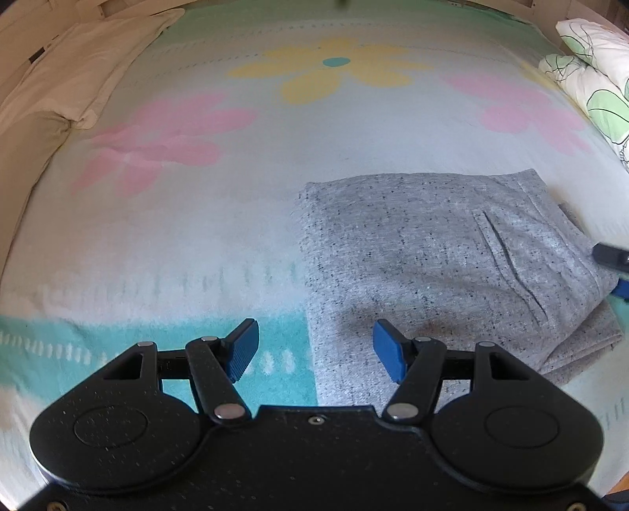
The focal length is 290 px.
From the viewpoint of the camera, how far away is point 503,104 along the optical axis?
355 mm

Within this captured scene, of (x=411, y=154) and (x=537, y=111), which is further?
(x=537, y=111)

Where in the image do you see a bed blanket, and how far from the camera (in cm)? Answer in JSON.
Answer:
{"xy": [197, 220], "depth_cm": 24.9}

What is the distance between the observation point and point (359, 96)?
34.3cm

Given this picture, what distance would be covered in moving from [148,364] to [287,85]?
1.302 ft

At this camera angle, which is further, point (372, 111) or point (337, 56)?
point (337, 56)

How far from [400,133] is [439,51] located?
0.339m

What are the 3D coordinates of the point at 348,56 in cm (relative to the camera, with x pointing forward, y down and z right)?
(41.0, -34.1, 5.0)

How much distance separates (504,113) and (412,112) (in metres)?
0.171

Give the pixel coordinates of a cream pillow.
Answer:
(75, 75)

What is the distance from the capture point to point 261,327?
0.670 feet

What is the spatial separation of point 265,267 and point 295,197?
0.074 metres

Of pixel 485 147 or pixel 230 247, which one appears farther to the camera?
pixel 485 147

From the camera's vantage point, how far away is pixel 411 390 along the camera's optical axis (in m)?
0.068

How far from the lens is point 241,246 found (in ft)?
0.773

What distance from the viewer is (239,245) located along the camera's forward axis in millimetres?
236

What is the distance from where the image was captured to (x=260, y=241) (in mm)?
238

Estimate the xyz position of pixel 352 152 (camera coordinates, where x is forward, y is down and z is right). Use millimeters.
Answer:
(289, -108, 36)

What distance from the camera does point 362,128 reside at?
12.13 inches

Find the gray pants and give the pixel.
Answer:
(452, 252)
